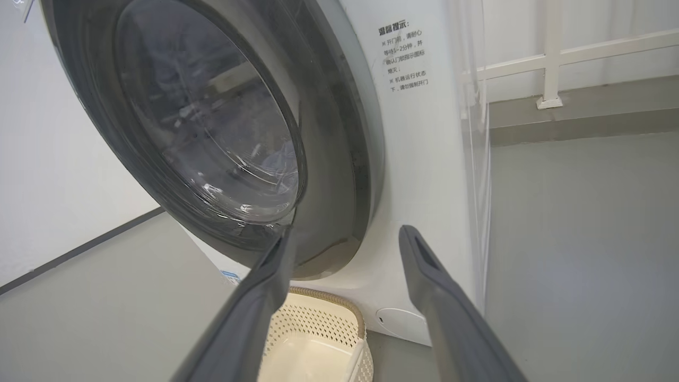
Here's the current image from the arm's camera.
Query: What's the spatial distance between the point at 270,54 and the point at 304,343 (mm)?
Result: 528 mm
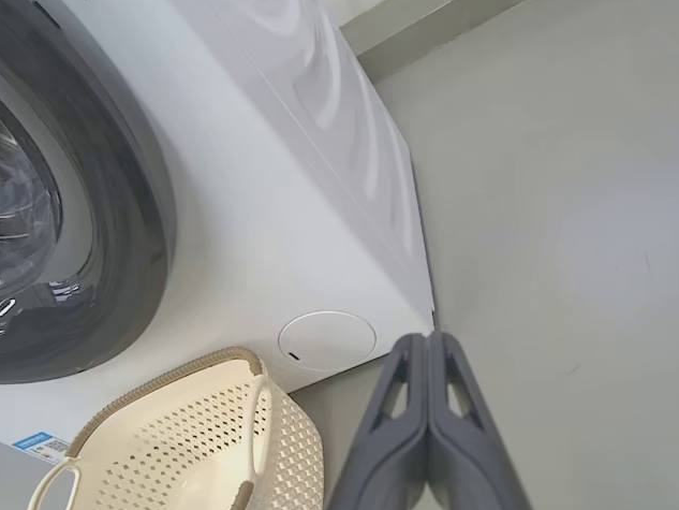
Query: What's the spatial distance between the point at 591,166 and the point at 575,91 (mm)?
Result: 182 mm
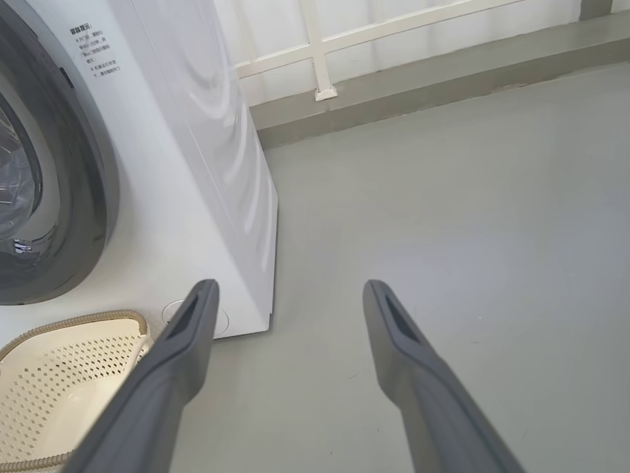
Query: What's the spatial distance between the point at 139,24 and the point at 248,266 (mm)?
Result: 335 mm
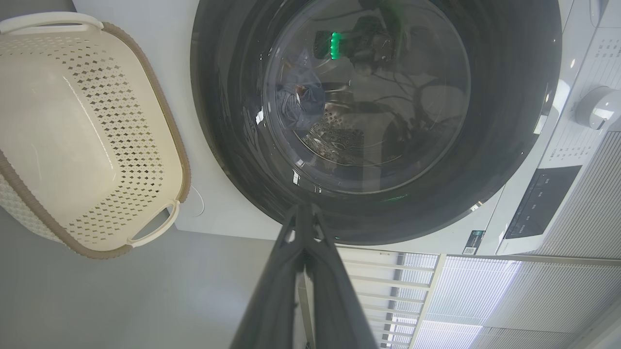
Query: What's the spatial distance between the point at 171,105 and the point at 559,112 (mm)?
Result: 566 mm
